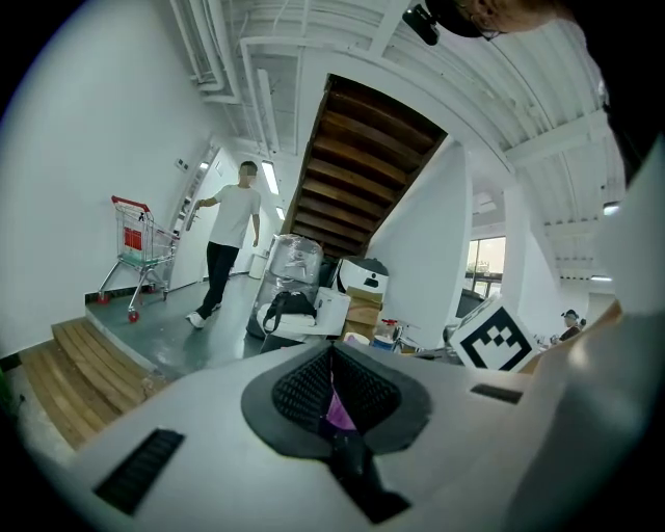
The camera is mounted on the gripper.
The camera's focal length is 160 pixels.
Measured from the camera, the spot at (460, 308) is 1.123 meters away.
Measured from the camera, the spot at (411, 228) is 1.654 meters away.
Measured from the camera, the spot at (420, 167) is 1.439 meters away.
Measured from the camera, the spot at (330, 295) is 1.209 meters away.
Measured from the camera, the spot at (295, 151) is 1.940 meters away.
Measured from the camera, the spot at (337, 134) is 1.372 meters away.
